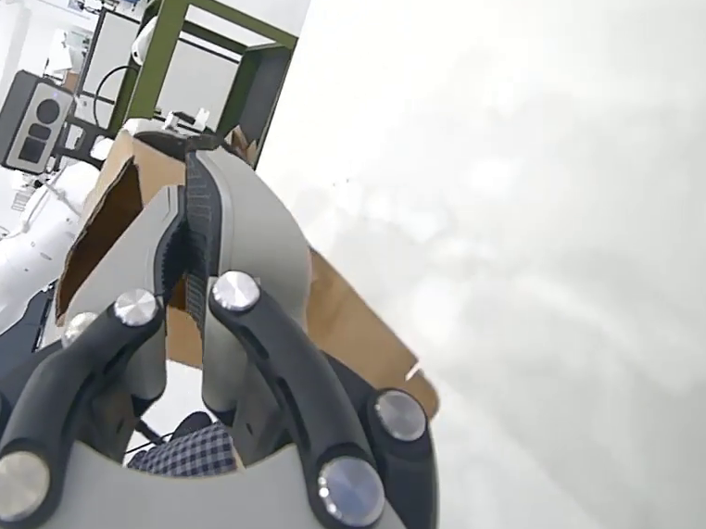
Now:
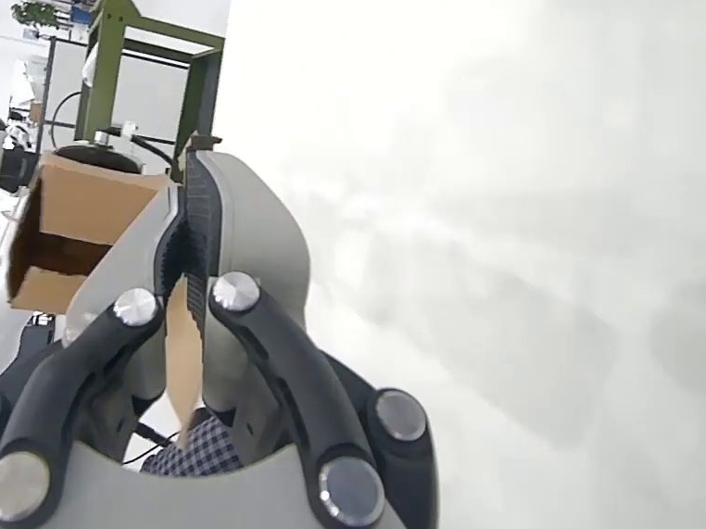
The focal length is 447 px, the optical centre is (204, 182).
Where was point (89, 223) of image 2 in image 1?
hidden
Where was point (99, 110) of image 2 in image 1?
[146, 90]
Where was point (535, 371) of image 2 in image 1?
[661, 473]
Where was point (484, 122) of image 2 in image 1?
[637, 170]
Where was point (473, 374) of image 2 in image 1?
[576, 461]
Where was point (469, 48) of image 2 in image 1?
[627, 81]
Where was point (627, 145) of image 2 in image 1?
out of view
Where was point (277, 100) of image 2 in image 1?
[354, 106]
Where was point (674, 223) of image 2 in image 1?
out of view
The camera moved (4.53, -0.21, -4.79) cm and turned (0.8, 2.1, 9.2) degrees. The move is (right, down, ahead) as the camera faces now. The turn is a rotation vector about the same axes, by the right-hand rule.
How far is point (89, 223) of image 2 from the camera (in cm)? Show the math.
Same point in image 1: hidden, so can't triangulate
Depth by eye ≈ 23.7 cm
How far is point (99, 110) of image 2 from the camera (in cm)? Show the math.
Same point in image 1: (146, 90)
Lens distortion: small
With the camera's turn undone = (146, 90) rotated by (-0.8, -2.1, -9.2) degrees = (116, 108)
Disparity in x = 116 − 99 = 17 px
Pixels from centre = 116 − 204 = -88 px
Depth = (focal length × move right − pixels from centre × move ahead) / disparity = (447 × 4.53 − (-88) × (-4.79)) / 17 = (2024.91 − 421.52) / 17 = 1603.39 / 17 = 94.3 cm
